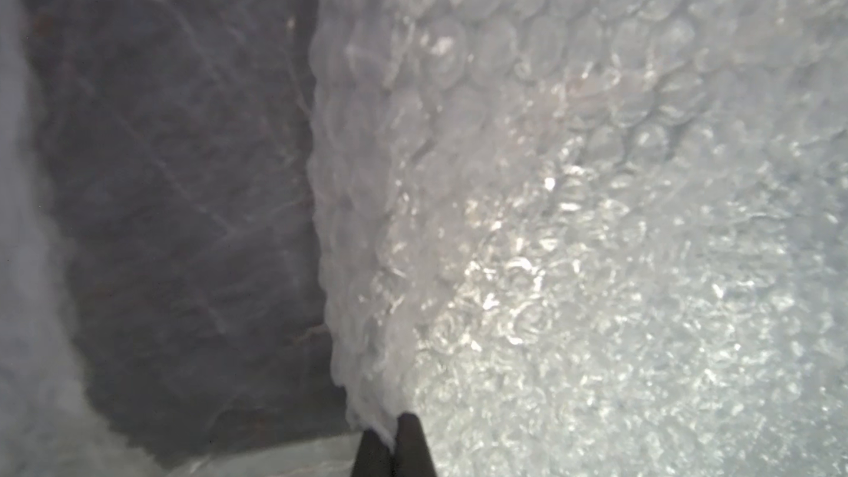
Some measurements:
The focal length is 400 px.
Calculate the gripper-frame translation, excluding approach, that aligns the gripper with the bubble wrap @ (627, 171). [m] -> right 0.053 meters, then up 0.058 meters
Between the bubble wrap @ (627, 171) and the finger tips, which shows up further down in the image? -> the finger tips
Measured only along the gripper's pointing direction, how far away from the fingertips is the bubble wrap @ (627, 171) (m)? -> 0.017 meters
